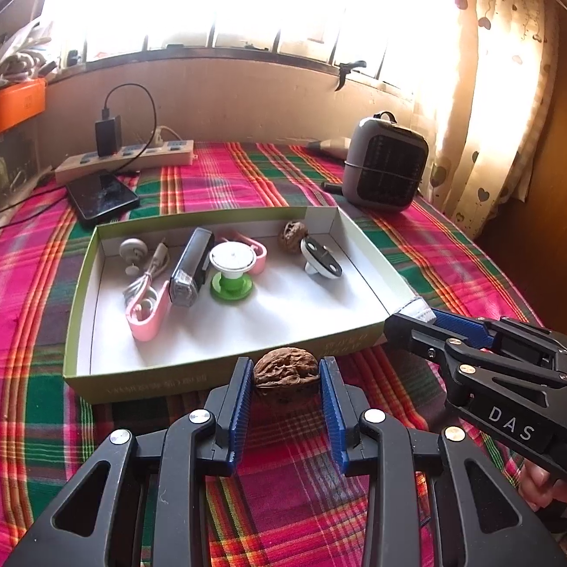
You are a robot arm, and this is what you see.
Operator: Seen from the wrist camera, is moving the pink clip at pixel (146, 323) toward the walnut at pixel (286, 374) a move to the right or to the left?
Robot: Right.
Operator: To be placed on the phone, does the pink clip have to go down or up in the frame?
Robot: Up.
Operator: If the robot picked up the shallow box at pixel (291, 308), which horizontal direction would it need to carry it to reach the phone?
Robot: Left.
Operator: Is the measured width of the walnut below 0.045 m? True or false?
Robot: True.
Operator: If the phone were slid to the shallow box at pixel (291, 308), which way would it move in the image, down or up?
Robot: Down.
